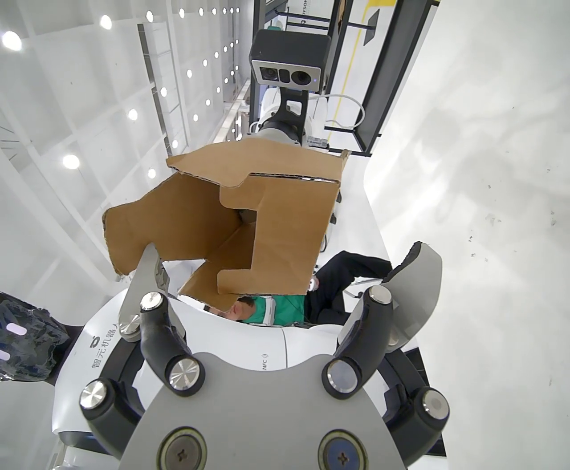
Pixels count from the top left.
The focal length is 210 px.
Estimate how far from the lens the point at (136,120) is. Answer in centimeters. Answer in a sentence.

The range from the camera to the point at (136,120) is 357.1 centimeters.

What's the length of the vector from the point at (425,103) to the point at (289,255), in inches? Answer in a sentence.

In the real scene, the point at (425,103) and the point at (289,255) are separated by 16.5 inches, point to point.

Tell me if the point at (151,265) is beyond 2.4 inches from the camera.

yes

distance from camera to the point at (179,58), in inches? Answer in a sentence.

Relative to the camera, the point at (179,58) sits at a depth of 158.4 inches.

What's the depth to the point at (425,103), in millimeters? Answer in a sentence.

The point at (425,103) lies at roughly 358 millimeters from the camera.

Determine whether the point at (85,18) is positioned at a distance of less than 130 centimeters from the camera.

no

